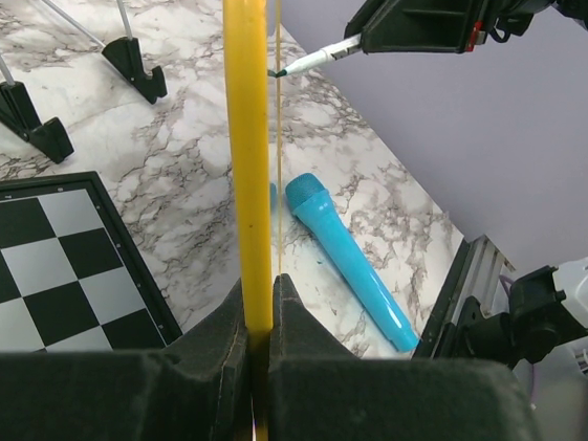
Compare the surface at (475, 276) with the surface at (59, 49): which one is closer to the camera?
Answer:
The surface at (59, 49).
Camera-to-surface at (584, 213) range? Use metres.
Answer:
0.70 m.
Can you estimate how far the surface at (584, 213) is from the surface at (475, 276)? Use metres.
Answer:
0.21 m.
I need to know which is nearer the camera, the surface at (334, 115) or the surface at (135, 421).
Answer:
The surface at (135, 421).
Tell me the distance from the viewpoint to the surface at (371, 0). Use metres.
Answer:
0.27 m.
How far is the surface at (217, 4) from me, looking through this camera? Use metres.
Answer:
0.68 m.
